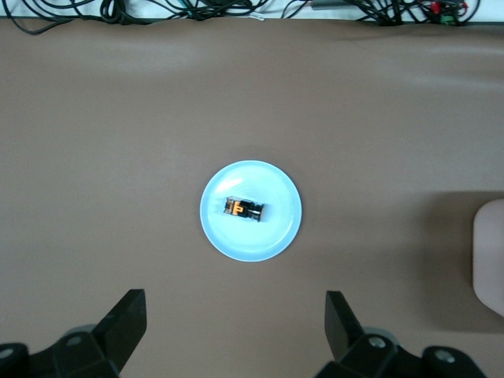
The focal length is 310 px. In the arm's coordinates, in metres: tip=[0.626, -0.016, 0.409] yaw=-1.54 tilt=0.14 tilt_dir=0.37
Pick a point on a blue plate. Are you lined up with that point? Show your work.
Blue plate: at (244, 239)
Going straight down, the gripper lands at: (259, 234)
Offset right in the picture: about -0.028 m
Offset up in the picture: about -0.010 m
Picture right, in the arm's axes = (cos(yaw), sin(yaw)) = (cos(-1.54), sin(-1.54)) = (0.031, -1.000)
Picture up, in the arm's axes = (-sin(yaw), cos(yaw)) = (1.000, 0.031)
Move = offset right * picture right + offset up * picture up = -0.028 * (0.031, -1.000) + (-0.010) * (1.000, 0.031) = (-0.011, 0.028) m
New position = tip + move = (0.626, -0.016) + (-0.011, 0.028) = (0.615, 0.012) m
Length of the move = sqrt((-0.011)^2 + 0.028^2) = 0.030 m
Lined up (within 0.02 m)? 0.030 >= 0.02, so no
